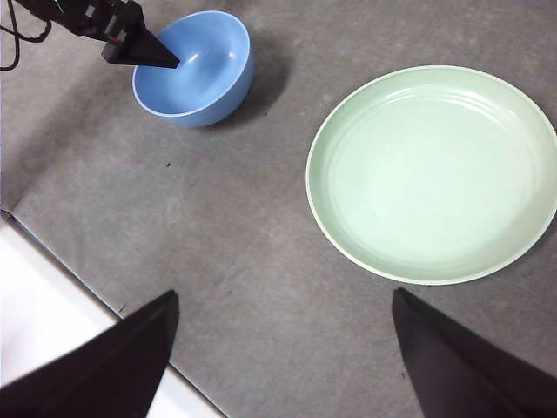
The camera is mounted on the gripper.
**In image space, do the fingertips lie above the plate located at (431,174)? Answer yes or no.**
No.

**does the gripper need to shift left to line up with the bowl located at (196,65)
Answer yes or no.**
Yes.

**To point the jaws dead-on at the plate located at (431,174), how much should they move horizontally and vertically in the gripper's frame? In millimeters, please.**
127 mm to the right / 25 mm down.

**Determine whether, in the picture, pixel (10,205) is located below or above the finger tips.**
Above.

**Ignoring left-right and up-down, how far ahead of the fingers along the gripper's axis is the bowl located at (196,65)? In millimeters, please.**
393 mm.

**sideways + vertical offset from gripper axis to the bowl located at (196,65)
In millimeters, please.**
106 mm to the left / 60 mm up.

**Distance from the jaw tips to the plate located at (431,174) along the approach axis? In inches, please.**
8.9 in.

